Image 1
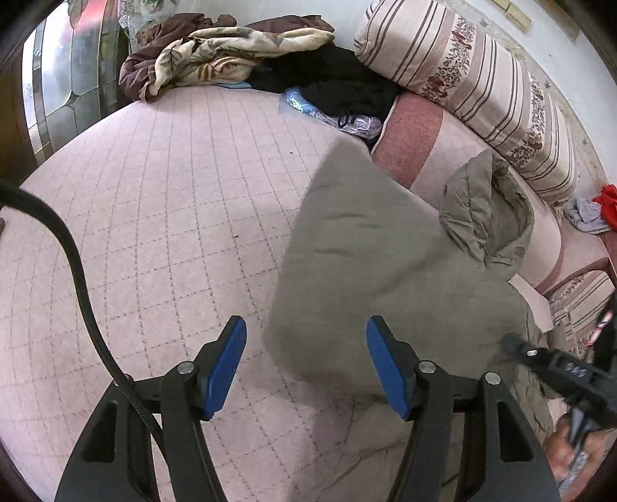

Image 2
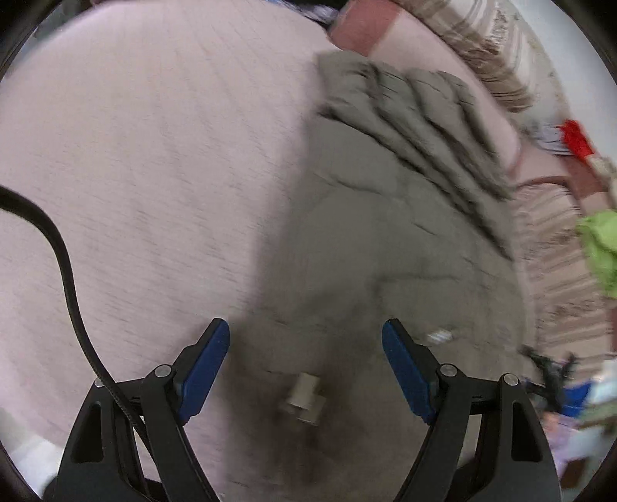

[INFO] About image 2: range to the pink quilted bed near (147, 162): 128 mm.
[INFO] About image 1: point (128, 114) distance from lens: 305 mm.
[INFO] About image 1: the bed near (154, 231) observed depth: 214 mm.
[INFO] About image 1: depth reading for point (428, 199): 503 mm.
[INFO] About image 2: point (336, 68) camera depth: 233 mm.
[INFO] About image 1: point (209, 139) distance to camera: 327 mm.
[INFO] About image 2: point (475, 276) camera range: 255 mm.
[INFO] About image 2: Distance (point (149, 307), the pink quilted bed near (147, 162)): 98 mm.
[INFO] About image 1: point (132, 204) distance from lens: 220 mm.
